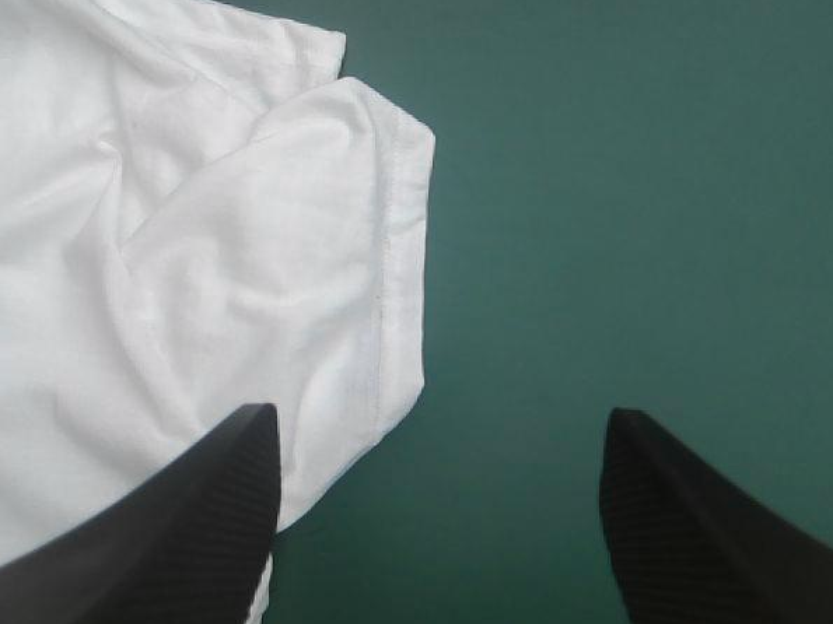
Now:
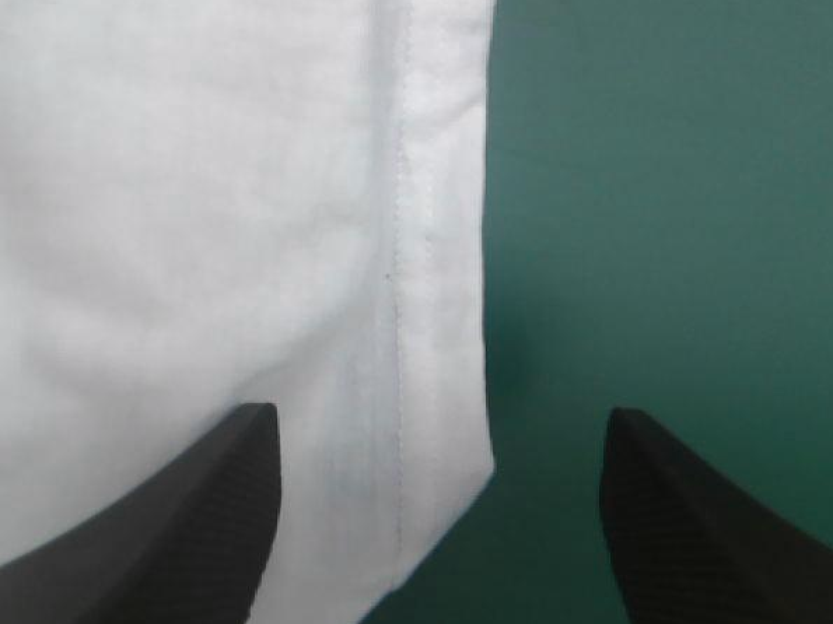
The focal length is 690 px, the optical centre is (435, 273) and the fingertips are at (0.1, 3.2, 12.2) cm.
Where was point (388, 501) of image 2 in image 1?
[373, 394]
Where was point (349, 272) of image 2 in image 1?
[361, 284]
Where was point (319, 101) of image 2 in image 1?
[354, 211]
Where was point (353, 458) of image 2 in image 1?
[358, 375]
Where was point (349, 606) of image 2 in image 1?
[350, 443]
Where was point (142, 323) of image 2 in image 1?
[276, 296]
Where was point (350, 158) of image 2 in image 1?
[364, 234]
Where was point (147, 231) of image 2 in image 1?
[279, 259]
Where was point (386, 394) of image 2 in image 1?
[374, 346]
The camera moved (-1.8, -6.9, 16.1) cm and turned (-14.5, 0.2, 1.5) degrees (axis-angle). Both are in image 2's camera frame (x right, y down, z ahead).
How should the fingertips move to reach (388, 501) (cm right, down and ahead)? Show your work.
In image 1: (373, 394)
Lens distortion: small
Corrected for the turn = (373, 394) rotated by (14.5, -0.2, -1.5) degrees = (372, 220)
Disparity in y = 220 - 501 = -281 px
Pixels from centre = 220 - 273 = -53 px
Depth = (focal length × move down - pixels from centre × move ahead) / disparity = (690 × (-6.9) - (-53) × 16.1) / (-281) = (-4761 - (-853.3)) / (-281) = -3907.7 / (-281) = 13.9 cm
Right of the camera = (x - centre x) × depth / focal length = (388 - 435) × 13.9 / 690 = -0.9 cm
Down from the camera = (y - centre y) × depth / focal length = (501 - 273) × 13.9 / 690 = 4.6 cm
Offset = (right, down, depth) - fingertips = (-0.9, 4.6, 13.9) - (0.1, 3.2, 12.2) = (-1.0, 1.4, 1.7) cm
Is that point where the fingertips would close? no
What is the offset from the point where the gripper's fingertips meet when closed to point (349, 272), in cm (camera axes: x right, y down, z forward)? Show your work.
In image 1: (361, 284)
Lens distortion: small
Corrected for the turn = (361, 284) rotated by (14.5, -0.2, -1.5) degrees = (354, 108)
Disparity in y = 108 - 272 = -164 px
Pixels from centre = 108 - 273 = -165 px
Depth = (focal length × move down - pixels from centre × move ahead) / disparity = (690 × (-6.9) - (-165) × 16.1) / (-164) = (-4761 - (-2656.5)) / (-164) = -2104.5 / (-164) = 12.8 cm
Right of the camera = (x - centre x) × depth / focal length = (349 - 435) × 12.8 / 690 = -1.6 cm
Down from the camera = (y - centre y) × depth / focal length = (272 - 273) × 12.8 / 690 = 0.0 cm
Offset = (right, down, depth) - fingertips = (-1.6, 0.0, 12.8) - (0.1, 3.2, 12.2) = (-1.7, -3.2, 0.6) cm
Is that point where the fingertips would close? no
